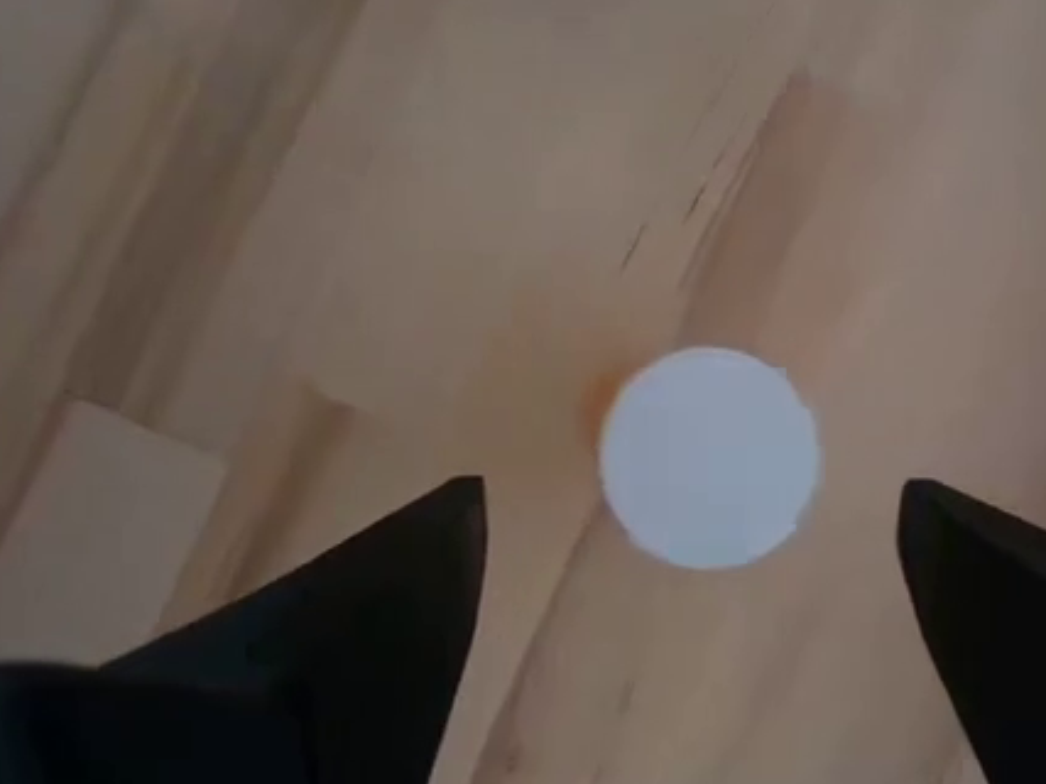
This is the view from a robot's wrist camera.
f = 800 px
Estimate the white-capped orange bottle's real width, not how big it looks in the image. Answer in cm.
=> 4.5 centimetres
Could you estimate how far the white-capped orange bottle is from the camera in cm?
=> 15.8 centimetres
